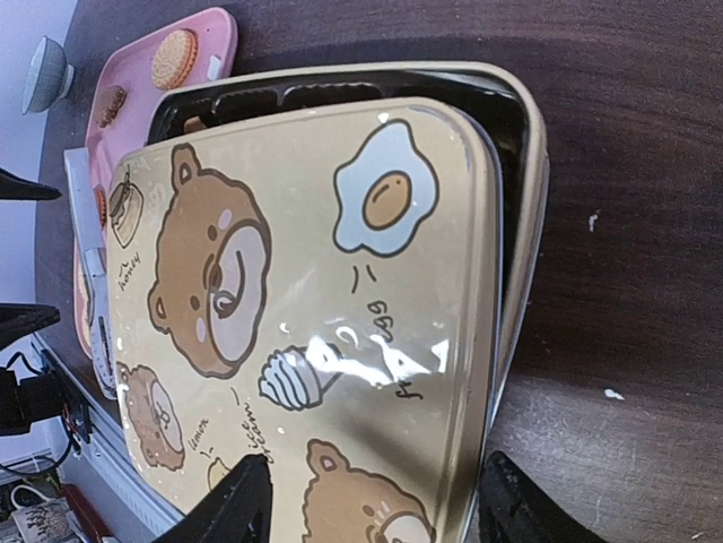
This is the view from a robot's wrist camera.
Question: If a robot asked for the rightmost of the round cookie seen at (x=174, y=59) and the lid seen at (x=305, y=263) picked the round cookie, did it make a mistake?
Answer: yes

Question: Suppose the image is rotated so its right edge becomes the top edge. Would the round cookie be above or below the lid?
Answer: below

Question: If a cord tied at the lens exactly reached the round cookie, would it be too short for the lid?
Answer: no

